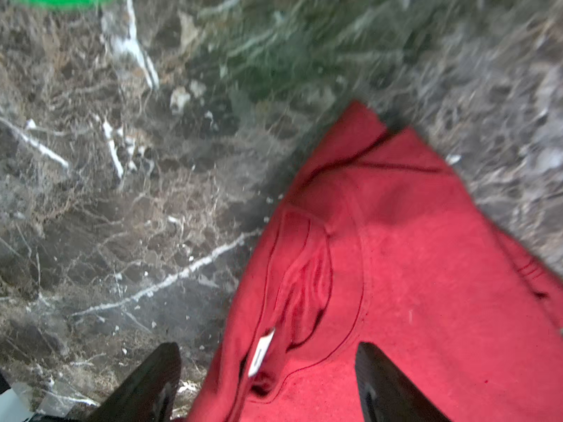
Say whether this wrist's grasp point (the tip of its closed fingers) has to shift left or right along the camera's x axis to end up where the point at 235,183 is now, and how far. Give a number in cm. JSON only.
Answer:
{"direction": "left", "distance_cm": 2.6}

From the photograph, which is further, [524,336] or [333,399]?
[333,399]

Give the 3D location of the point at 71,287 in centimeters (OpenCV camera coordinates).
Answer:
(-23.8, 8.1, 24.8)

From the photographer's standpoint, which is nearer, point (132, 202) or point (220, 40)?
point (220, 40)

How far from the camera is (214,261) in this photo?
0.19m

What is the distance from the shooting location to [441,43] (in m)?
0.12

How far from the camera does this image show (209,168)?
16.4cm

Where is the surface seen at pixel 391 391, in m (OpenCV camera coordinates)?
(0.032, 0.049, 0.070)

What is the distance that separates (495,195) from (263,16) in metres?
0.15

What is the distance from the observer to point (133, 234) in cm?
20.1

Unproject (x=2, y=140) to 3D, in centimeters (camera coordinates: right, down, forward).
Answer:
(-25.7, -6.1, 20.0)

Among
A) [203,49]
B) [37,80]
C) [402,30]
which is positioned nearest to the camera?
[402,30]

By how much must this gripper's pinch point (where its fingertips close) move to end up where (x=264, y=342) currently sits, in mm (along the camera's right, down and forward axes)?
(-6, 30, 63)

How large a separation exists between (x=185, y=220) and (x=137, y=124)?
0.07 metres

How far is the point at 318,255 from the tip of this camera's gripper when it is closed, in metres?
0.07

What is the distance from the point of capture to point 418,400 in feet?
0.22

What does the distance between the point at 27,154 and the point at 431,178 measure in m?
0.32

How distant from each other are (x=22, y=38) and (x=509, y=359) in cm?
38.6

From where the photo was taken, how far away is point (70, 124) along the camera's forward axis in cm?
17.8

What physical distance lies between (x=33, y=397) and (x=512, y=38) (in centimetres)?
70.5

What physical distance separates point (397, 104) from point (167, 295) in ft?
0.75

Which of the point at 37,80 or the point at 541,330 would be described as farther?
the point at 37,80

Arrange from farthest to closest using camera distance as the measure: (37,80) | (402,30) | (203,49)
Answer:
(37,80) → (203,49) → (402,30)

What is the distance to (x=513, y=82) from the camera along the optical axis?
11.7cm

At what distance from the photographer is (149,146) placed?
169mm

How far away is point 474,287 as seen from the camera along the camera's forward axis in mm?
144

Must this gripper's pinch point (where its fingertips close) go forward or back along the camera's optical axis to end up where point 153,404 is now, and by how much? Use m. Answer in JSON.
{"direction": "back", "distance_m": 0.022}
